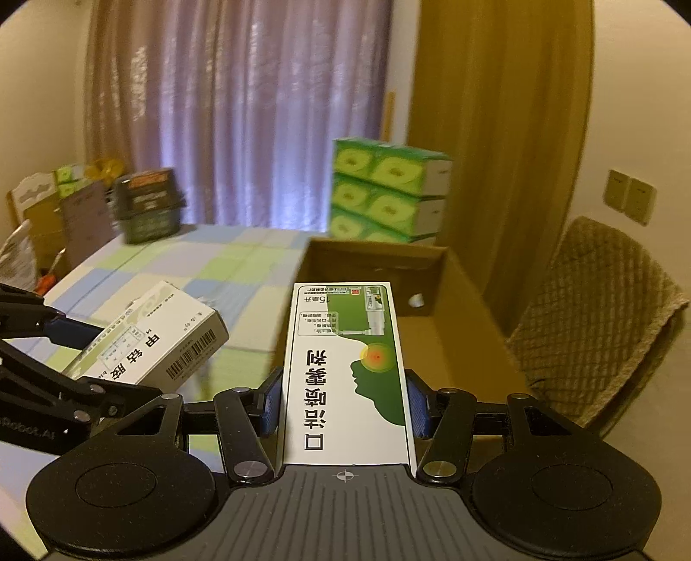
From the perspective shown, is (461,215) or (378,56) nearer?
(461,215)

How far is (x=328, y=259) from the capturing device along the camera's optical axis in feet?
1.589

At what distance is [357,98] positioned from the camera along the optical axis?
1.320 m

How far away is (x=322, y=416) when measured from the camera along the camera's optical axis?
0.113 metres

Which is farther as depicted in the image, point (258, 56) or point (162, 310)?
point (258, 56)

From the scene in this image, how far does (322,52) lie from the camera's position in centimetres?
121.2

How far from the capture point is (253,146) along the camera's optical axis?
1.473 metres

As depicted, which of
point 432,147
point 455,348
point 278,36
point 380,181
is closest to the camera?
point 455,348

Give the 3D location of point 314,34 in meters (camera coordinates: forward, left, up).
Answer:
(1.161, 0.144, 1.269)

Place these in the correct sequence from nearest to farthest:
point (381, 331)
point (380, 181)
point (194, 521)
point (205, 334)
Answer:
point (194, 521) < point (381, 331) < point (205, 334) < point (380, 181)

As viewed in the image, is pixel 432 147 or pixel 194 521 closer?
pixel 194 521

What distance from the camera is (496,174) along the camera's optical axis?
2.360 feet

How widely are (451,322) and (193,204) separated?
1.592 m

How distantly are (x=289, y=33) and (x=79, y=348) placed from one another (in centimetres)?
166.1

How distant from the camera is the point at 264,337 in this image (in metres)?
0.473

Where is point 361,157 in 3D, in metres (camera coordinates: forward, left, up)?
(0.644, -0.036, 0.303)

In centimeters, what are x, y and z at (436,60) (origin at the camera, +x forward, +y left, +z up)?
(58.0, -21.5, 55.5)

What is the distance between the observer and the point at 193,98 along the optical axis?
1.280 meters

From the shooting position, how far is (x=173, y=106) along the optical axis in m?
1.301

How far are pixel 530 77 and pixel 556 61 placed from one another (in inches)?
4.31

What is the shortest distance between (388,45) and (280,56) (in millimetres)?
521

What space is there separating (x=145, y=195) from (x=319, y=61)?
44.17 inches

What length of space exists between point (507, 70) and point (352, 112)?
0.933 m
